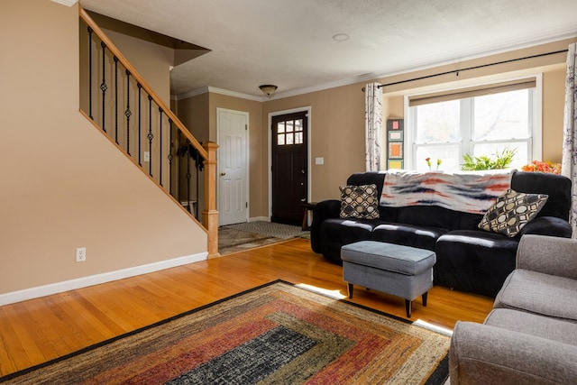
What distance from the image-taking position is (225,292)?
292 centimetres

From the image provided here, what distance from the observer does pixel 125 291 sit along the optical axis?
2.94 metres

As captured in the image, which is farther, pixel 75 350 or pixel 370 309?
pixel 370 309

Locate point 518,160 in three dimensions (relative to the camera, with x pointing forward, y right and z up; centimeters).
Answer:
(418, 279, 39)

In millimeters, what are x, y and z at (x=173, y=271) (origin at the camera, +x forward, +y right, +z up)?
(3516, -1169, -807)

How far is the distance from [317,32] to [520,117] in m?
2.66

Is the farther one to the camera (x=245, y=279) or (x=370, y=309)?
(x=245, y=279)

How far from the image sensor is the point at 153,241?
3.54m

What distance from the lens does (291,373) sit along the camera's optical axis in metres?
1.75

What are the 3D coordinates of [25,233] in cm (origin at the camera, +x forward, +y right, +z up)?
(272, -206, -33)

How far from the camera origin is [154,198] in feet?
11.6

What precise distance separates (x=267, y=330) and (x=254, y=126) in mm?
5131

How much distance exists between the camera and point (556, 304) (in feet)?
4.77

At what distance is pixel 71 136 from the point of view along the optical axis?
116 inches

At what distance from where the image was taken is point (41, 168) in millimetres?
2777

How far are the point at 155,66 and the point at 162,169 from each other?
1.34 meters

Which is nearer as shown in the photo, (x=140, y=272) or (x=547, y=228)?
(x=547, y=228)

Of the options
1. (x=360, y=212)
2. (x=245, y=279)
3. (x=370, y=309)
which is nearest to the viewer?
(x=370, y=309)

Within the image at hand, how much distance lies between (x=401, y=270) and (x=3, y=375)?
2.37m

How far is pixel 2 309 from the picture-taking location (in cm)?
256

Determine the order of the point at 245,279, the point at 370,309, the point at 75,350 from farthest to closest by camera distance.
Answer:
the point at 245,279 → the point at 370,309 → the point at 75,350

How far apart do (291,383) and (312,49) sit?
143 inches

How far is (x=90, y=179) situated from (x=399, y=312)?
281 centimetres
